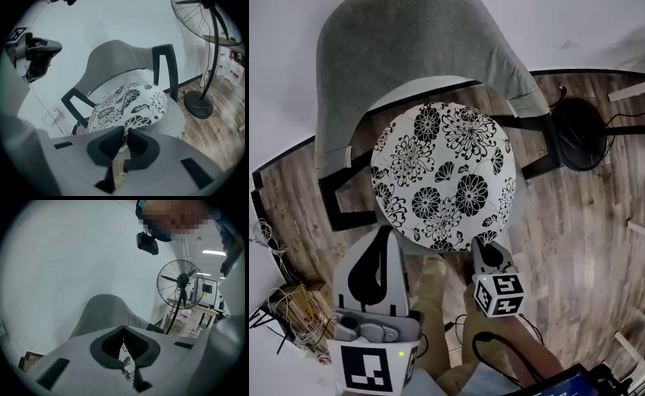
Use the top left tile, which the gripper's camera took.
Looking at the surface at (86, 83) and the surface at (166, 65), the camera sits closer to the surface at (86, 83).
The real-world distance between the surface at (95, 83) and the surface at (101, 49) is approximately 26.5 centimetres.
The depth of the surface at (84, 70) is 48.9 centimetres.
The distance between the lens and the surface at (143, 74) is 57.3 centimetres.
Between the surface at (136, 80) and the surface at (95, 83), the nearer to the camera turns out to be the surface at (95, 83).
